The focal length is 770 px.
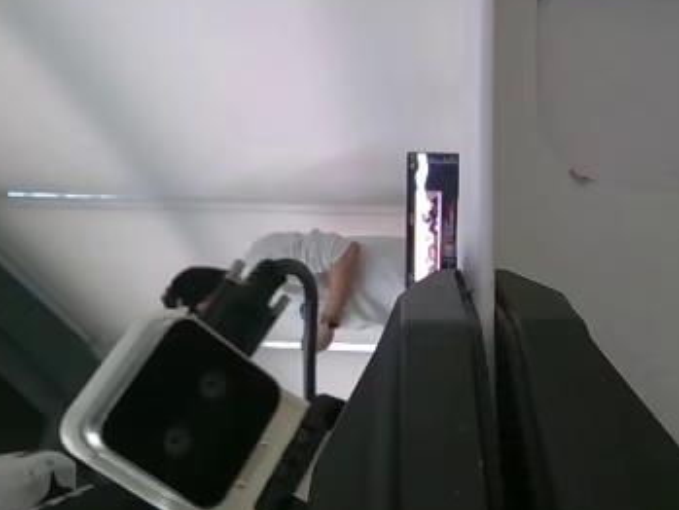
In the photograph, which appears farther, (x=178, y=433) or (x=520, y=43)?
(x=178, y=433)

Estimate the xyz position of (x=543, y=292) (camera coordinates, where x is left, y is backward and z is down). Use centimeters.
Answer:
(-2.2, -8.3, 0.4)

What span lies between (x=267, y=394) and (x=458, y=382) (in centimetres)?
18.0

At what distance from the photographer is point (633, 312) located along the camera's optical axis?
11.5 centimetres

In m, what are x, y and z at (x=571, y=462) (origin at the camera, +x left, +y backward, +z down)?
(-0.019, -0.063, 0.017)

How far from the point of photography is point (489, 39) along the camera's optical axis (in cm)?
9.3

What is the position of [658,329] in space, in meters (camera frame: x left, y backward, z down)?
(-0.049, -0.114, 0.011)

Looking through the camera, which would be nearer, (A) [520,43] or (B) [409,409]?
(B) [409,409]

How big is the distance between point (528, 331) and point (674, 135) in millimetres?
72

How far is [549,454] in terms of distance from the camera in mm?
63

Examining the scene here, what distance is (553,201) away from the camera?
0.123 meters

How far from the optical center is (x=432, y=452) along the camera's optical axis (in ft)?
0.212

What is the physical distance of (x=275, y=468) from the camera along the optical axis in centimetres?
24.0

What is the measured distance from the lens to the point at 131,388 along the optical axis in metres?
0.221

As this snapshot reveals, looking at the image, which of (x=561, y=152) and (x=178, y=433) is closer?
(x=561, y=152)

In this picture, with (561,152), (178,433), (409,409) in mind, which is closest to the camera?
(409,409)

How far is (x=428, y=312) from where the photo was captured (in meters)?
0.082

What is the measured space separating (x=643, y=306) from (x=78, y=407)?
160mm

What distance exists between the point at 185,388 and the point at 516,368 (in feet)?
0.563

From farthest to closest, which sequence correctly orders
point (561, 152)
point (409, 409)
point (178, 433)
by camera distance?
1. point (178, 433)
2. point (561, 152)
3. point (409, 409)

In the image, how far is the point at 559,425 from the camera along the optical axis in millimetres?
65
